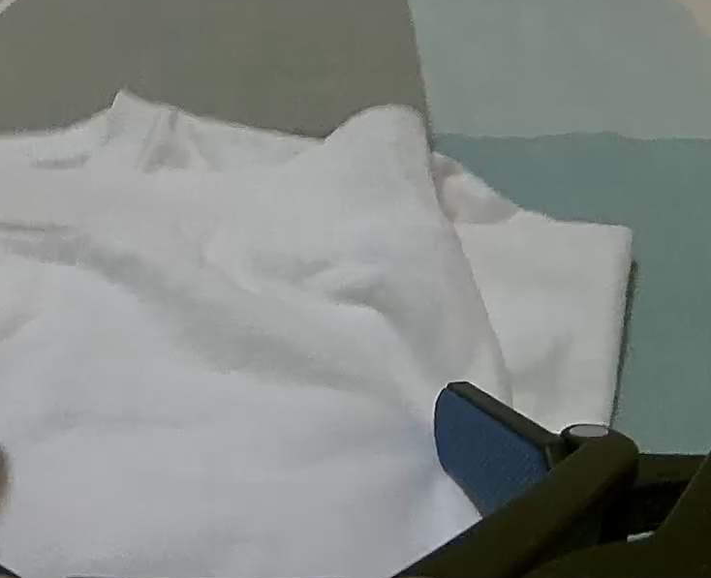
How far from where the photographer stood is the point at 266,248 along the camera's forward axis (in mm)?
199

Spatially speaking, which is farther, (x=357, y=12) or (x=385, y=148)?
(x=357, y=12)

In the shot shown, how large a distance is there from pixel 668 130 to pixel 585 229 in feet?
0.35

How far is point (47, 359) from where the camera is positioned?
0.557ft

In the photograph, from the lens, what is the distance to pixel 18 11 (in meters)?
0.38

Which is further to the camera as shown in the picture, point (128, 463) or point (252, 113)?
point (252, 113)

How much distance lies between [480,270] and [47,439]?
0.12 m

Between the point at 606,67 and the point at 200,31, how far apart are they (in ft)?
0.67

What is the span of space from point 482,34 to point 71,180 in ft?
0.71

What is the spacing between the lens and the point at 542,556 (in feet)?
0.24

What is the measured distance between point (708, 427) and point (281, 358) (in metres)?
0.11

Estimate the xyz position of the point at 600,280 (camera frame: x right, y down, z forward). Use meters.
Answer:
(0.069, -0.001, 0.195)

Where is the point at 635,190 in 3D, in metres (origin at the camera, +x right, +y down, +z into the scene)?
(0.103, -0.033, 0.247)

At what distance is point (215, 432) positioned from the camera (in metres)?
0.16

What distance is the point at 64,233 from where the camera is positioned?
0.21 metres

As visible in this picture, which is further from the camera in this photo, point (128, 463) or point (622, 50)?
point (622, 50)

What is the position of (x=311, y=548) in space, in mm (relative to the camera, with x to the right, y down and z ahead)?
(-7, 52, 139)

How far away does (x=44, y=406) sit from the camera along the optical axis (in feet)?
0.53

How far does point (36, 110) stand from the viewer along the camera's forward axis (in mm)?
289

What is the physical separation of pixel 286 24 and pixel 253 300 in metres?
0.22

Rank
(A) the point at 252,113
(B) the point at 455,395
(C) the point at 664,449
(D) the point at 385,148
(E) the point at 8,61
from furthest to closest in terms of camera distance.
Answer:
1. (E) the point at 8,61
2. (A) the point at 252,113
3. (D) the point at 385,148
4. (C) the point at 664,449
5. (B) the point at 455,395

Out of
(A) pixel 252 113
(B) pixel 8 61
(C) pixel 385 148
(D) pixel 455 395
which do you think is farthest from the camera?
(B) pixel 8 61

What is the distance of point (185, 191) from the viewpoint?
0.23 metres
